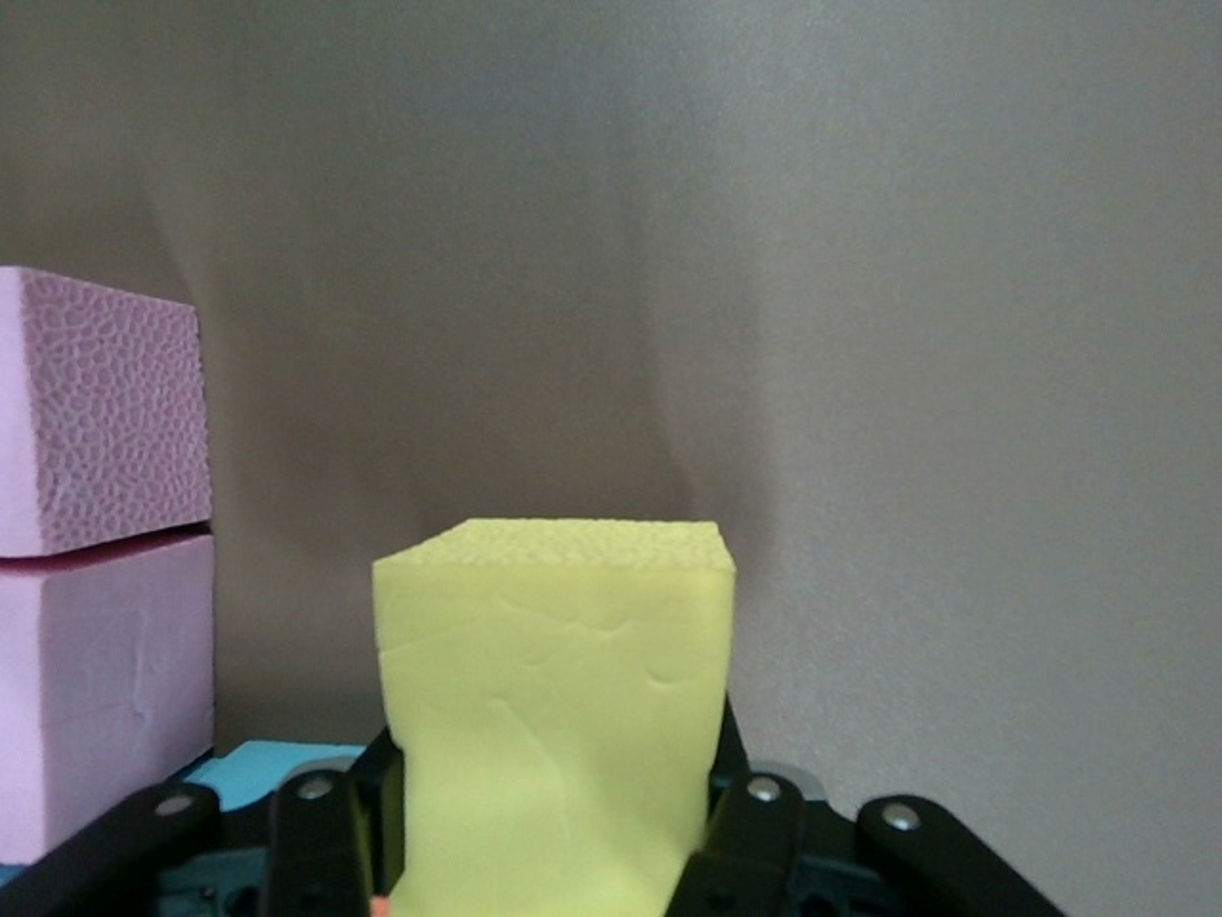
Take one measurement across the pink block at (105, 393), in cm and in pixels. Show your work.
True size ≈ 5.9 cm
Opposite edges: (105, 289), (105, 541)
Apparent size = 541 − 289 = 252 px
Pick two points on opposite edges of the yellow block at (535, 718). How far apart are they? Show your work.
True size ≈ 5.5 cm
Opposite edges: (388, 718), (718, 718)
Apparent size = 718 − 388 = 330 px
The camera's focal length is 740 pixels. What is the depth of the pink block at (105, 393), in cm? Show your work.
Depth = focal length × true size / apparent size = 740 × 5.9 / 252 = 17.3 cm
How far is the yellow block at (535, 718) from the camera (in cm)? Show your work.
Depth = focal length × true size / apparent size = 740 × 5.5 / 330 = 12.3 cm
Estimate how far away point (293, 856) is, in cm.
9.2
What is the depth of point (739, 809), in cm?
11.2
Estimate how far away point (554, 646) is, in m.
0.118
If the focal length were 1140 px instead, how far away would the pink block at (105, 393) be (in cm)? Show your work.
Depth = focal length × true size / apparent size = 1140 × 5.9 / 252 = 26.7 cm
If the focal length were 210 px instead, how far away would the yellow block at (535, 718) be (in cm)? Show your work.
Depth = focal length × true size / apparent size = 210 × 5.5 / 330 = 3.5 cm
